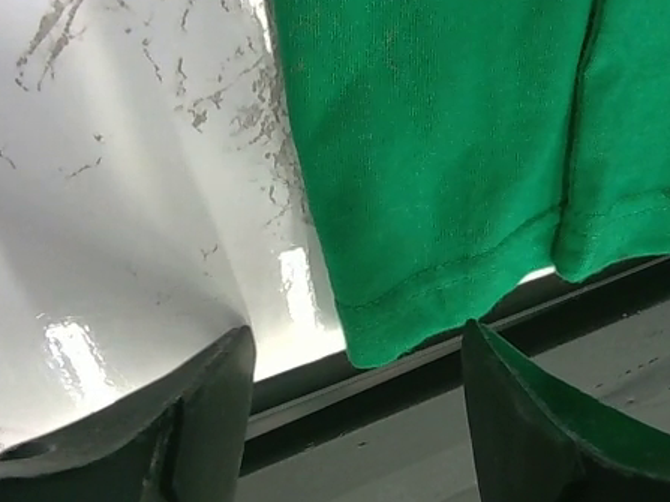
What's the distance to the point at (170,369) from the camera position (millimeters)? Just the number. 147
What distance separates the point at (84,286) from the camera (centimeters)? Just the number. 12.6
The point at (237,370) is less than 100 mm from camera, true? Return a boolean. false
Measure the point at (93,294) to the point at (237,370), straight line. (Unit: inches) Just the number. 1.4
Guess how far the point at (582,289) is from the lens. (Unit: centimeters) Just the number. 20.6
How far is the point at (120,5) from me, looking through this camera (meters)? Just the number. 0.101
